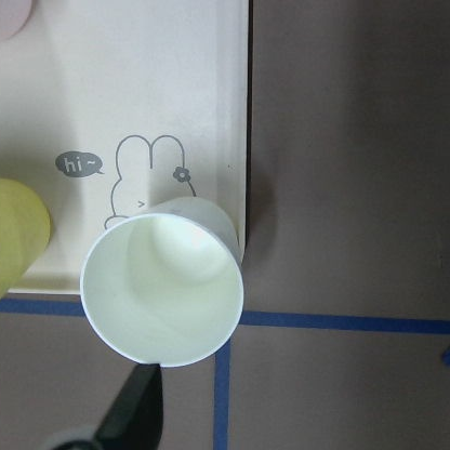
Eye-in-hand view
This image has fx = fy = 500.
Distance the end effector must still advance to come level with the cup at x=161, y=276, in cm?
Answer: Approx. 15.6 centimeters.
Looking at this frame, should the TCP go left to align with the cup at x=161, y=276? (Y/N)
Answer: Y
